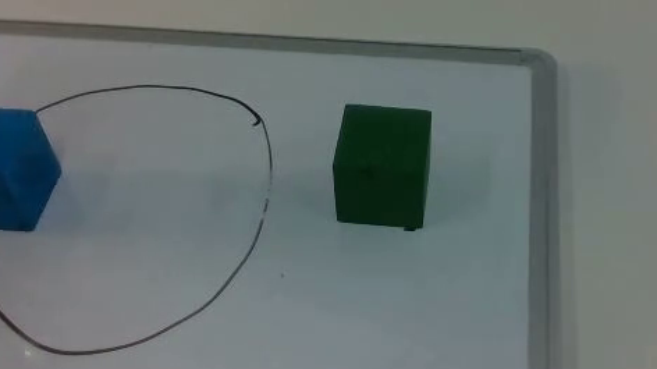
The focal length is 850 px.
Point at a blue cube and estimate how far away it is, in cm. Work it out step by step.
Location: (0, 169)
Edge pixels: (9, 109), (9, 230)
Apparent size = 230 - 109 = 121 px
Physical size ≈ 6.7 cm
Distance from the camera = focal length * physical size / apparent size = 850 * 6.7 / 121 = 47.1 cm
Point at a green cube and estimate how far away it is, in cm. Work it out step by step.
Location: (383, 166)
Edge pixels: (376, 225), (385, 107)
Apparent size = sqrt((385 - 376)^2 + (225 - 107)^2) = 118 px
Physical size ≈ 6.7 cm
Distance from the camera = focal length * physical size / apparent size = 850 * 6.7 / 118 = 48.3 cm
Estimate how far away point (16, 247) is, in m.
0.479
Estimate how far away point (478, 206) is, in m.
0.497
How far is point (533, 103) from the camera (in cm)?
55.8
